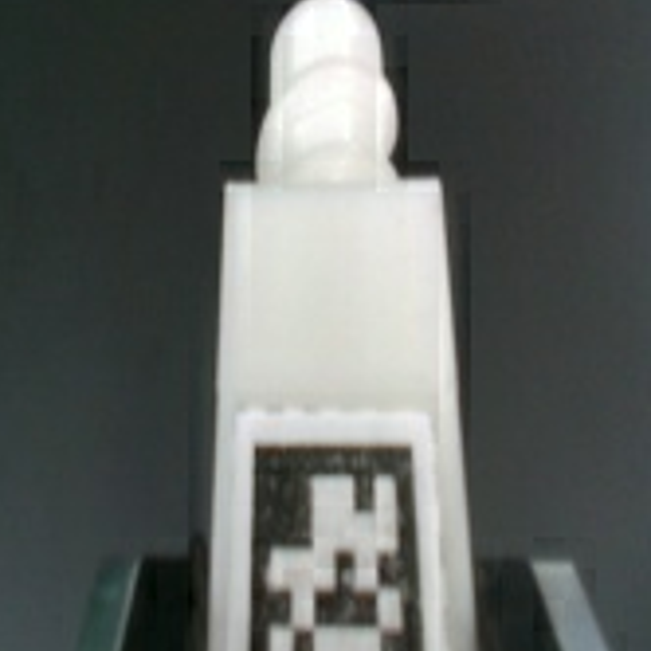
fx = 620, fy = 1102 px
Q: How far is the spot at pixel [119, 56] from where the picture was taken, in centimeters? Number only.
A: 20.6
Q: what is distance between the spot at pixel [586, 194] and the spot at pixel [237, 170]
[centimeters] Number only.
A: 10.5
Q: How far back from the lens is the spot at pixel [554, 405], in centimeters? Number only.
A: 17.7
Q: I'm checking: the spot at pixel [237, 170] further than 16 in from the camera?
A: No.
